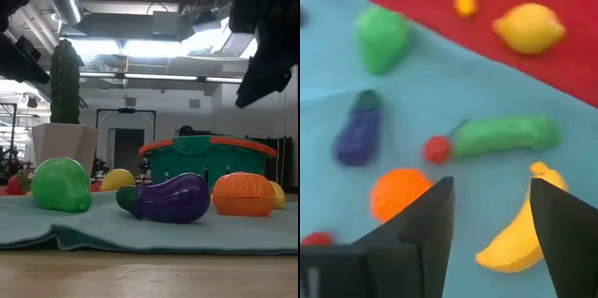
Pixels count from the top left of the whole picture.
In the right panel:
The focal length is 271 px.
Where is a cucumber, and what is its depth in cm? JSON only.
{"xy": [502, 135], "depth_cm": 22.0}
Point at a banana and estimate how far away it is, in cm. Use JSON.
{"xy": [517, 232], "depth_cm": 19.9}
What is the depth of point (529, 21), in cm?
23.8
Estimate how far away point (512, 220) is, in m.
0.221
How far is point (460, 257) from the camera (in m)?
0.217
